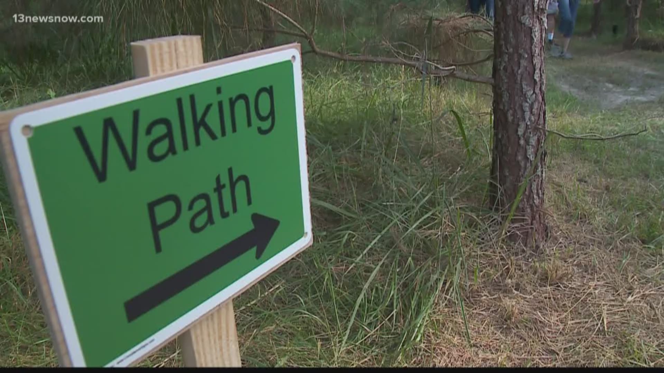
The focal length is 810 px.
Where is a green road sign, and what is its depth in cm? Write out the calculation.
Position in the image: (166, 200)
Edge pixels: (54, 300), (298, 75)
Span in the image = sqrt((298 - 54)**2 + (300 - 75)**2) = 332 px
Physical span ~ 34.2 cm
Distance = focal length * physical span / span in the image = 810 * 34.2 / 332 = 83.4 cm
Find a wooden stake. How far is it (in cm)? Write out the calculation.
Position in the image: (222, 319)
Edge pixels: (163, 38), (216, 364)
Span in the image = sqrt((216 - 163)**2 + (364 - 38)**2) = 330 px
Physical span ~ 37.3 cm
Distance = focal length * physical span / span in the image = 810 * 37.3 / 330 = 91.6 cm
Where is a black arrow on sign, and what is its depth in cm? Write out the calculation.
Position in the image: (204, 267)
Edge pixels: (127, 313), (279, 221)
Span in the image = sqrt((279 - 127)**2 + (313 - 221)**2) = 178 px
Physical span ~ 19.4 cm
Distance = focal length * physical span / span in the image = 810 * 19.4 / 178 = 88.3 cm
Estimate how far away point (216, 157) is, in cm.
88.0
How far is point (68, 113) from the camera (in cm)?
74.6
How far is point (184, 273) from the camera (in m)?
0.87
